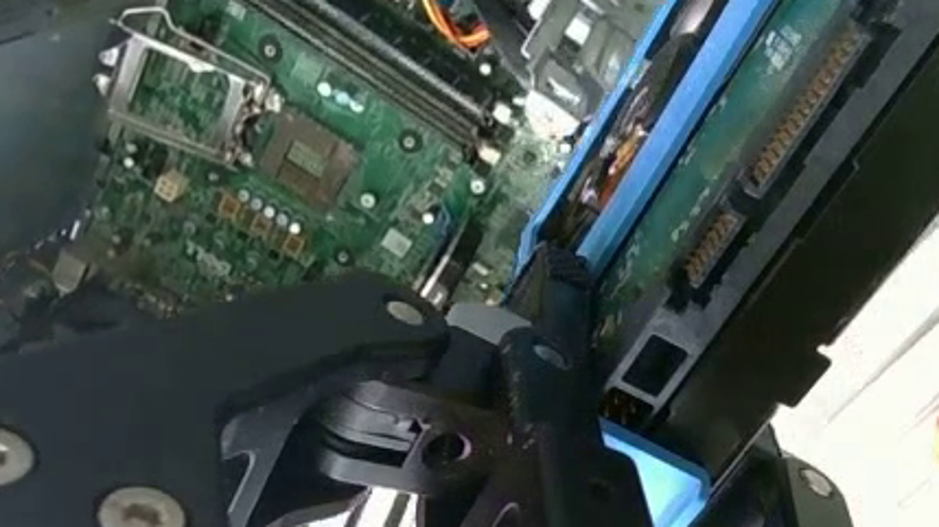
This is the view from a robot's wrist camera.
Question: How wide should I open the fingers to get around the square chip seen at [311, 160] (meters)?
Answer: 0.040 m.

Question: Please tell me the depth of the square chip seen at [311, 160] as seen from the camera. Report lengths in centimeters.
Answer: 42.7 cm.

